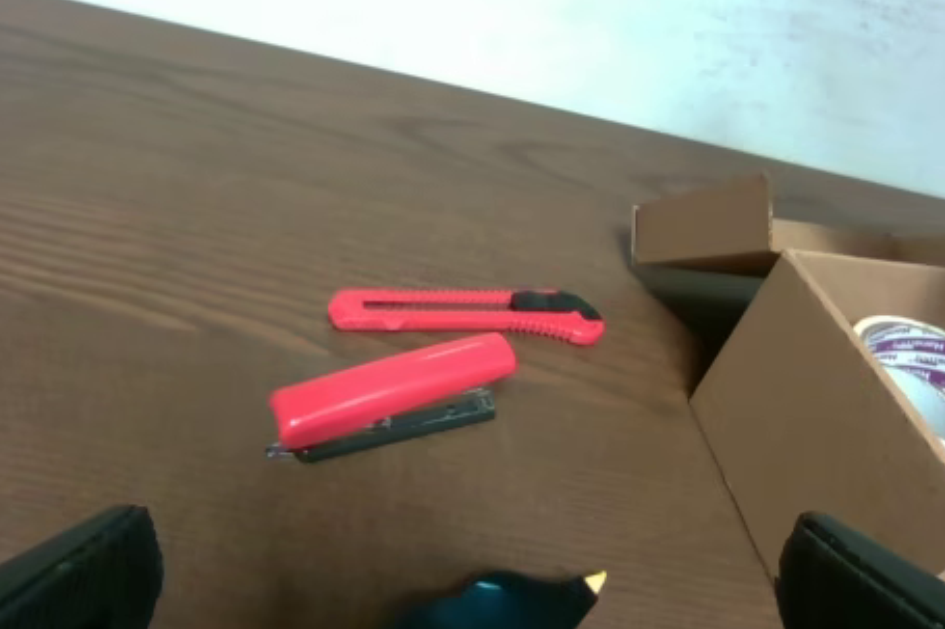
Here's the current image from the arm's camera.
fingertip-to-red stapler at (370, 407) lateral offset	left 3.7 centimetres
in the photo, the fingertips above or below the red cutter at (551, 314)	below
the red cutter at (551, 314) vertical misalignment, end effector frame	down 9.0 centimetres
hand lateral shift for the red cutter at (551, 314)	right 4.5 centimetres
